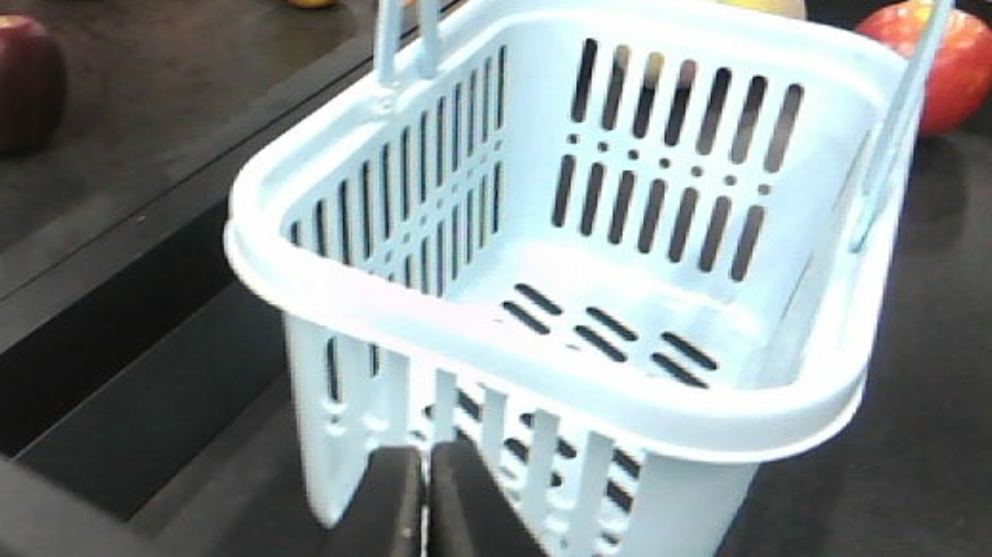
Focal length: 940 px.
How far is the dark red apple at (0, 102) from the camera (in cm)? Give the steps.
Real span ≈ 8.4 cm
Opposite edges: (0, 16), (0, 154)
Apparent span = 154 - 16 = 138 px
Depth = focal length × real span / apparent span = 940 × 8.4 / 138 = 57.2 cm
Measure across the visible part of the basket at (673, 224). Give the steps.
Real span ≈ 20.3 cm
Opposite edges: (343, 93), (880, 306)
Apparent span = √((880 - 343)² + (306 - 93)²) = 578 px
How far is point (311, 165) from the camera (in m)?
0.34
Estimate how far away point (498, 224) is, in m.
0.53
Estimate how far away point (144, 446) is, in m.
0.40
